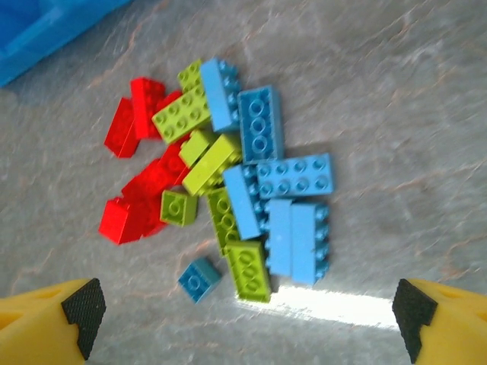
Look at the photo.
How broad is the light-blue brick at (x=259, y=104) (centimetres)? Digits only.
3.6

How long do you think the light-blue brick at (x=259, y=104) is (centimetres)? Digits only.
6.3

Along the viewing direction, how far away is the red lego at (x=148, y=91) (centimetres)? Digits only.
31.6

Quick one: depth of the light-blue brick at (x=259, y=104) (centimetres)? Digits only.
26.5

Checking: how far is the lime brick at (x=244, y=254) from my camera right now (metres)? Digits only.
0.264

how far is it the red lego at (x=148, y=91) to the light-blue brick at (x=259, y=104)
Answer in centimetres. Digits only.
13.0

